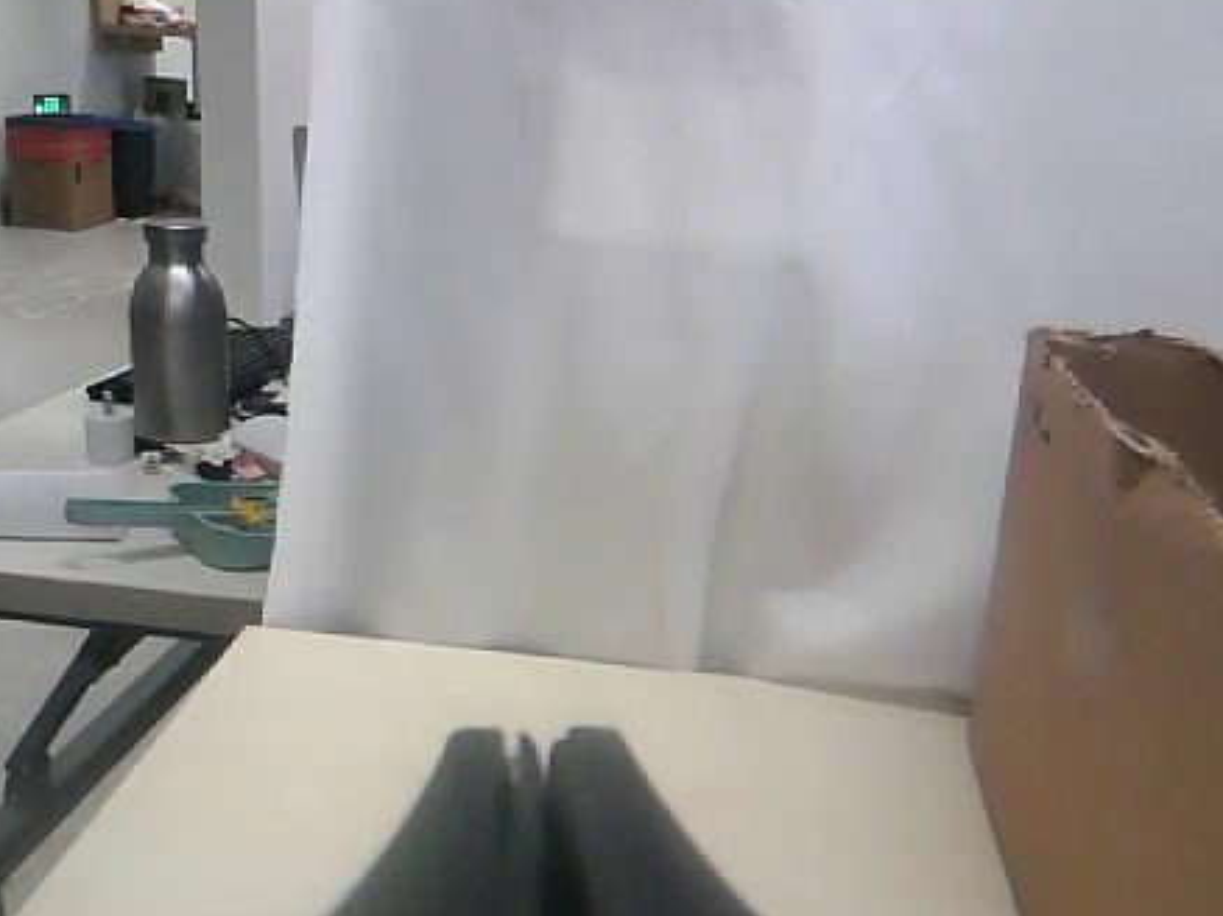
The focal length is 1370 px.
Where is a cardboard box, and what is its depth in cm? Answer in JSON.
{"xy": [60, 194], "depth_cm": 553.7}
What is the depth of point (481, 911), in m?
0.086
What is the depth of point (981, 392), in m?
0.639
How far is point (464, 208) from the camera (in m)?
0.642
